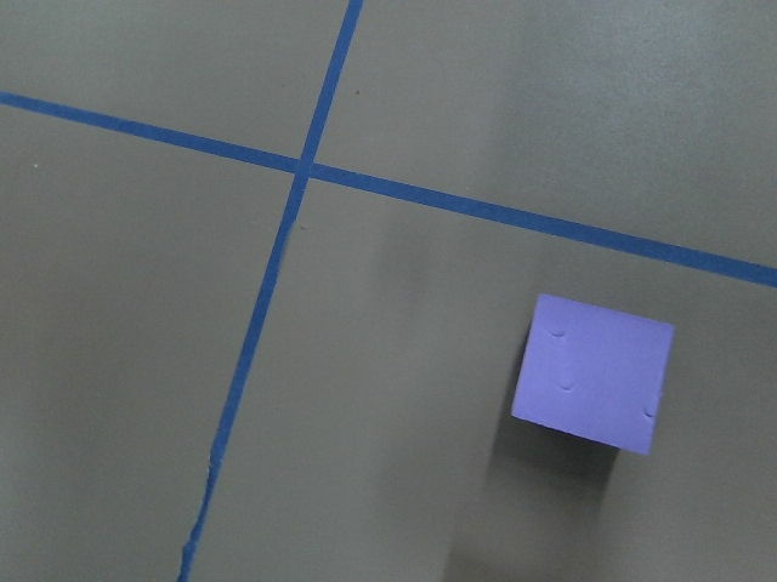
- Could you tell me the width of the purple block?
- 61 millimeters.
